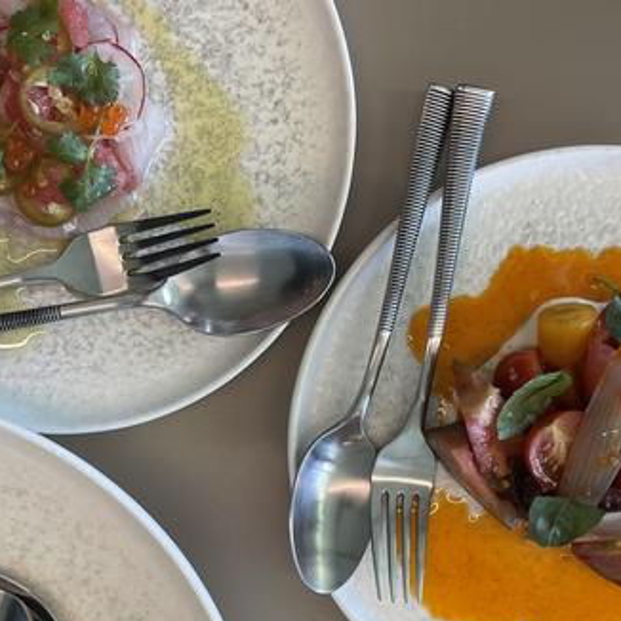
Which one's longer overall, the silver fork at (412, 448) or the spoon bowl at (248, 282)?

The silver fork.

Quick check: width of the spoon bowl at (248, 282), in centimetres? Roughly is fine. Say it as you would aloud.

Four centimetres.

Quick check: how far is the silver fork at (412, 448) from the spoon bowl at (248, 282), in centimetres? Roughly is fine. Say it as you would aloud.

Nine centimetres.

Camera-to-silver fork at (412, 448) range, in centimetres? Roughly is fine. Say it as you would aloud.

Fifty centimetres.

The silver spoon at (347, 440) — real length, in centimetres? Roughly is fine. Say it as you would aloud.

Twenty centimetres.

